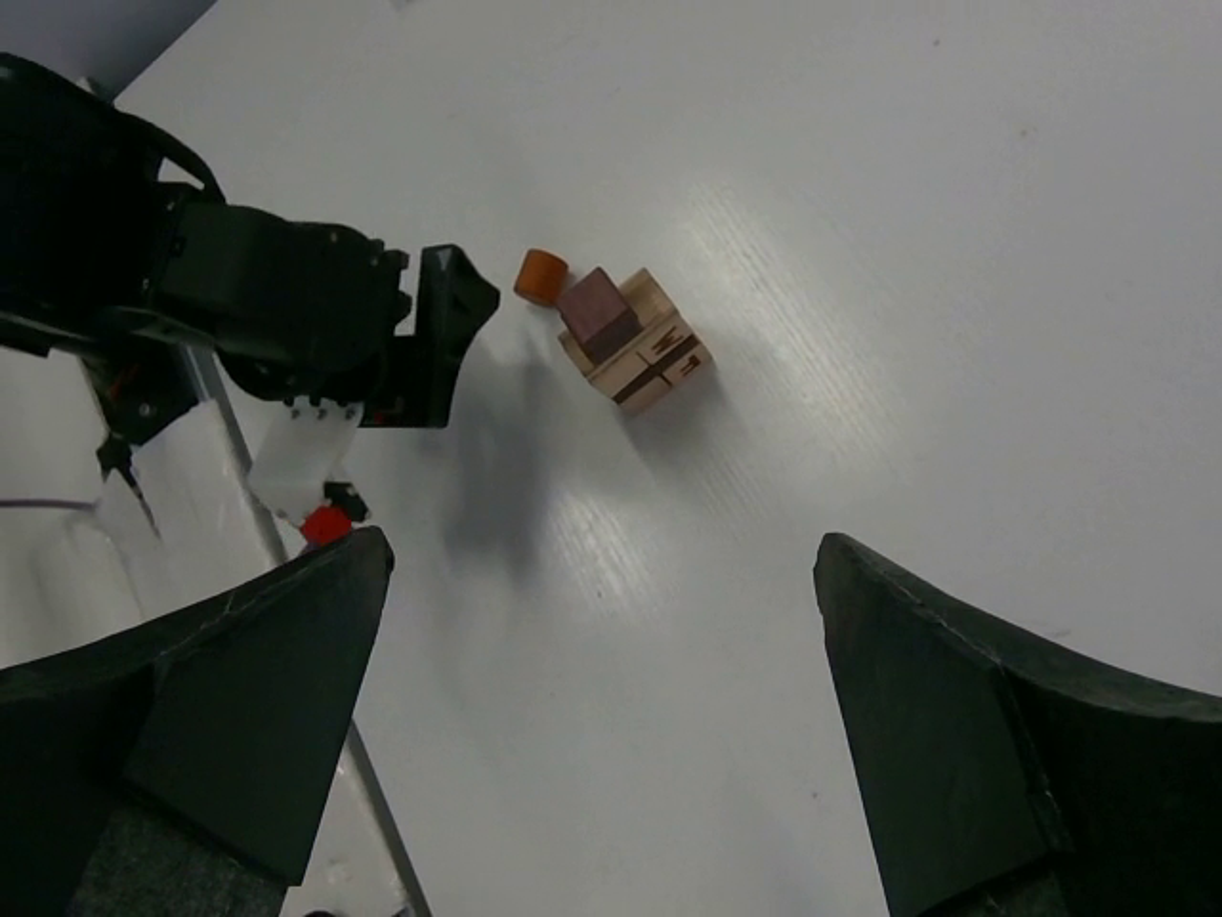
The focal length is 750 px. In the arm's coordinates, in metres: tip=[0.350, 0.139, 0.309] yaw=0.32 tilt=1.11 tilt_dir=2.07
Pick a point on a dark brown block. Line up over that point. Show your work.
Dark brown block: at (600, 319)
Spot straight below the gripper: (792, 587)
Offset right in the image: about -0.071 m
Offset up in the image: about 0.124 m
Image right, in the arm's axes = (cos(yaw), sin(yaw)) = (cos(0.32), sin(0.32)) = (0.949, 0.315)
Image up, in the arm's axes = (-sin(yaw), cos(yaw)) = (-0.315, 0.949)
Move = offset right * image right + offset up * image up = -0.071 * (0.949, 0.315) + 0.124 * (-0.315, 0.949) = (-0.106, 0.095) m
Goal = tip + move = (0.350, 0.139) + (-0.106, 0.095) = (0.244, 0.234) m
Length of the move = sqrt((-0.106)^2 + 0.095^2) = 0.142 m
Lined up already (within 0.02 m)? 0.142 >= 0.02, so no
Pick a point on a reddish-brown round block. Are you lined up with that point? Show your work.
Reddish-brown round block: at (545, 272)
Spot straight below the gripper: (792, 587)
Offset right in the image: about -0.147 m
Offset up in the image: about 0.201 m
Image right, in the arm's axes = (cos(yaw), sin(yaw)) = (cos(0.32), sin(0.32)) = (0.949, 0.315)
Image up, in the arm's axes = (-sin(yaw), cos(yaw)) = (-0.315, 0.949)
Move = offset right * image right + offset up * image up = -0.147 * (0.949, 0.315) + 0.201 * (-0.315, 0.949) = (-0.203, 0.144) m
Goal = tip + move = (0.350, 0.139) + (-0.203, 0.144) = (0.147, 0.283) m
Length of the move = sqrt((-0.203)^2 + 0.144^2) = 0.249 m
Lined up (within 0.02 m)? 0.249 >= 0.02, so no
